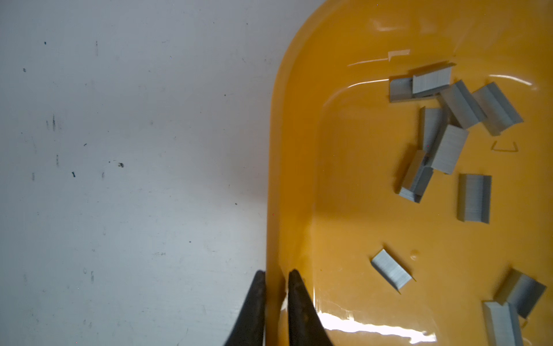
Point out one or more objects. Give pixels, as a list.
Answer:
- yellow tray [344, 45]

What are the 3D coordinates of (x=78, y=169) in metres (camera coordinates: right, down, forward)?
(-0.199, 0.001, 0.197)

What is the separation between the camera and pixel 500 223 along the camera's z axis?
0.377 ft

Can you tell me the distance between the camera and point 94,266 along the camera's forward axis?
192 mm

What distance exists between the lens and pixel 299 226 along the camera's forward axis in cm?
13.3

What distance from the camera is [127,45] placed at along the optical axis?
0.601 ft

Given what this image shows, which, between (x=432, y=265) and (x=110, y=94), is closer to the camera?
(x=432, y=265)

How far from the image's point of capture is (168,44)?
17.3cm

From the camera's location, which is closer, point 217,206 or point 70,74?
point 217,206

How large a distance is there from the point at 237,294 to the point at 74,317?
18.4 centimetres

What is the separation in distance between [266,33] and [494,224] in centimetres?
19.1

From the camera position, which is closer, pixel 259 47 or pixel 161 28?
pixel 259 47

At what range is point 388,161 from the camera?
12.7 cm

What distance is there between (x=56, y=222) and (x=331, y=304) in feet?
0.917

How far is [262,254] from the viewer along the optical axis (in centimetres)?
15.1

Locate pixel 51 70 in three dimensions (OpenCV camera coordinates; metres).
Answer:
(-0.237, -0.097, 0.206)

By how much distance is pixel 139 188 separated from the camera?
179 millimetres

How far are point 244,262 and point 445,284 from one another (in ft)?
0.442
